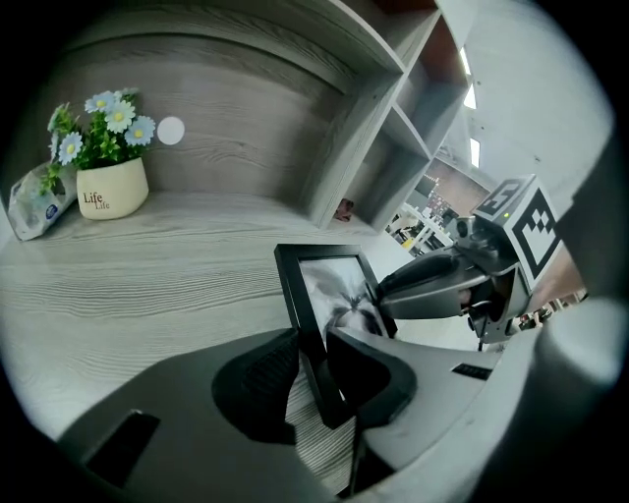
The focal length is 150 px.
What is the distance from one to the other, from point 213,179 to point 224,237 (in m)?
0.158

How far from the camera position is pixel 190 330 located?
0.317 feet

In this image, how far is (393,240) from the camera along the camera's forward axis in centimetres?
49.2

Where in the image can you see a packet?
(38, 201)

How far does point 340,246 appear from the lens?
15.5cm

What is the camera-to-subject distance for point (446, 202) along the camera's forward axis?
1.891 meters

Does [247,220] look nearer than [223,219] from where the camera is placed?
No

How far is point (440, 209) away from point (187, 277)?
9.737ft

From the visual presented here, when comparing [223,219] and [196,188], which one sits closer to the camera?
[223,219]

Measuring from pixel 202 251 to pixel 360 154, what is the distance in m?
0.283

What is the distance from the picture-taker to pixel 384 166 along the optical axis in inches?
16.91

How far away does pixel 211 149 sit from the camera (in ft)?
0.691

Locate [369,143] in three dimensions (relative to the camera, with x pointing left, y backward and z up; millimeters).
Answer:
(-93, -212, 185)

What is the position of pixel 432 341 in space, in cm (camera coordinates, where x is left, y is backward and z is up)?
(-20.4, -19.2, -15.5)

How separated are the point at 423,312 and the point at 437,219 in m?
2.726

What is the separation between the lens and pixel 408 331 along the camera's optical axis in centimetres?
19.2

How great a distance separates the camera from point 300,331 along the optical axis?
10.7 cm

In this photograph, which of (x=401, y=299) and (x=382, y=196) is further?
(x=382, y=196)
